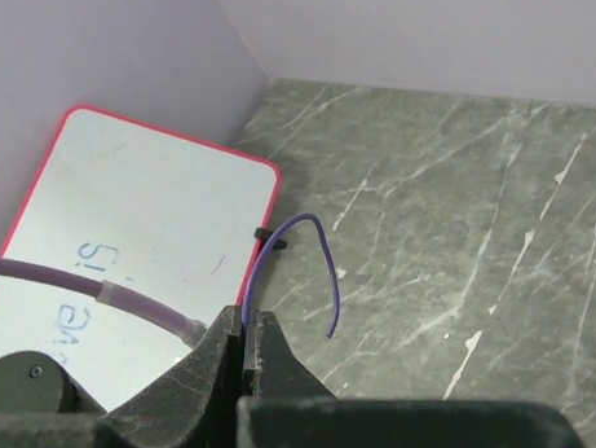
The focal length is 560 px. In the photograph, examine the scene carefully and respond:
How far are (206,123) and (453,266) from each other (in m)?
0.489

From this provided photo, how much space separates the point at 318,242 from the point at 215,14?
16.28 inches

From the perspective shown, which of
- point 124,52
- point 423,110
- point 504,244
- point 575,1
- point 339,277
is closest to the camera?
point 575,1

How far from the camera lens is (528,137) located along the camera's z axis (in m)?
0.630

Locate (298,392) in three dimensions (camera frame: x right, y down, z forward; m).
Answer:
(0.000, 0.026, 0.086)

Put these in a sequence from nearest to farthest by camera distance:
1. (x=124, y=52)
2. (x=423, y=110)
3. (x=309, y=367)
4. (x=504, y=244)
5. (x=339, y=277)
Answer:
(x=504, y=244) → (x=309, y=367) → (x=339, y=277) → (x=423, y=110) → (x=124, y=52)

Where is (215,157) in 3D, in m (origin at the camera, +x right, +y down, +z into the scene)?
(-0.110, -0.087, 0.739)

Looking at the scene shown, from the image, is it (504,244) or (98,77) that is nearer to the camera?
(504,244)

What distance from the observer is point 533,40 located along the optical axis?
0.585 meters

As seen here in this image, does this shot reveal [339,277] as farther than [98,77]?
No

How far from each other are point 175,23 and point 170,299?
16.36 inches

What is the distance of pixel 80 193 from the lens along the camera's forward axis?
702 millimetres

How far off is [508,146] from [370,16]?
229 mm

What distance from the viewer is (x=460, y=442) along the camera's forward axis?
0.107 feet

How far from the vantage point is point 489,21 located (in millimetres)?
597

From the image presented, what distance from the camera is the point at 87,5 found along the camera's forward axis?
730 mm

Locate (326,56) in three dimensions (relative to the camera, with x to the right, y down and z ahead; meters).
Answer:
(0.039, -0.240, 0.822)

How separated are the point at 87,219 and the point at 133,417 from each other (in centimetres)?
66.3

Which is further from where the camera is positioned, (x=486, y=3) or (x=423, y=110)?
(x=423, y=110)

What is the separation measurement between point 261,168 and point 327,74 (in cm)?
21.5

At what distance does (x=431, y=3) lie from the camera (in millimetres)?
621

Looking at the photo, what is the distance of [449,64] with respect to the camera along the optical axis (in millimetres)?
684

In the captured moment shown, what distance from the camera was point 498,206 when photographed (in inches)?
23.77
